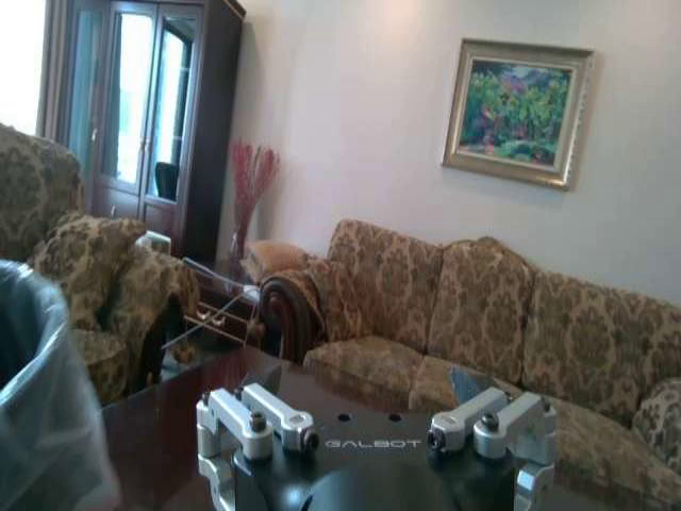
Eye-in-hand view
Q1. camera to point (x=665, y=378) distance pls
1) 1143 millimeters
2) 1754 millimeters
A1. 2

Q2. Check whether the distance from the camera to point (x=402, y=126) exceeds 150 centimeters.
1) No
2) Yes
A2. 2

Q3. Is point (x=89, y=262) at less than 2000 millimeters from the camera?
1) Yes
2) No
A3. 1

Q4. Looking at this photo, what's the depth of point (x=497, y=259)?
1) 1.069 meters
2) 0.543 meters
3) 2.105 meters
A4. 3

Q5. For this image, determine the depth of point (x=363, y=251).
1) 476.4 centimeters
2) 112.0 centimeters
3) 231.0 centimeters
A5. 3

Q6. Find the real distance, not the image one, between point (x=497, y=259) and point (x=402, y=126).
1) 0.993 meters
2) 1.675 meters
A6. 1

